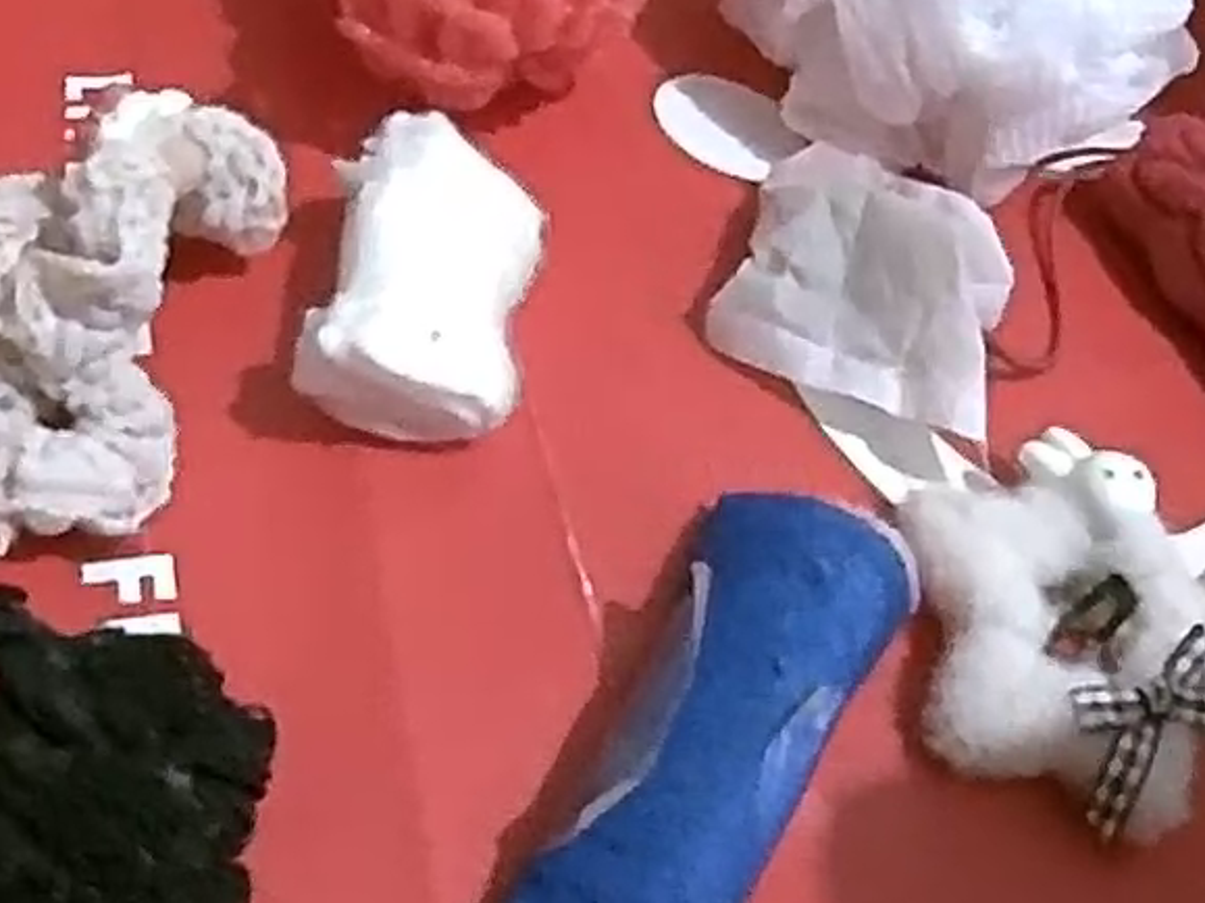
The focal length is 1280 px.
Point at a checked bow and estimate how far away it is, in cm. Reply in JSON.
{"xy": [1149, 708], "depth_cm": 16.0}
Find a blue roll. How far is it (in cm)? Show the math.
Location: (691, 768)
Endpoints: (616, 719), (795, 812)
Size in pixels = √((795 − 616)² + (812 − 719)²) = 202 px
Actual size ≈ 2.4 cm
Depth = focal length × actual size / size in pixels = 1280 × 2.4 / 202 = 15.2 cm
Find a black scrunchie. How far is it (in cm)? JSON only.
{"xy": [84, 820], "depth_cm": 12.1}
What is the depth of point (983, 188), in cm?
21.4
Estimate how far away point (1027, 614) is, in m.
0.17
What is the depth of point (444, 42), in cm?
18.3
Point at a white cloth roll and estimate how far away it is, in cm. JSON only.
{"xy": [423, 306], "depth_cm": 16.9}
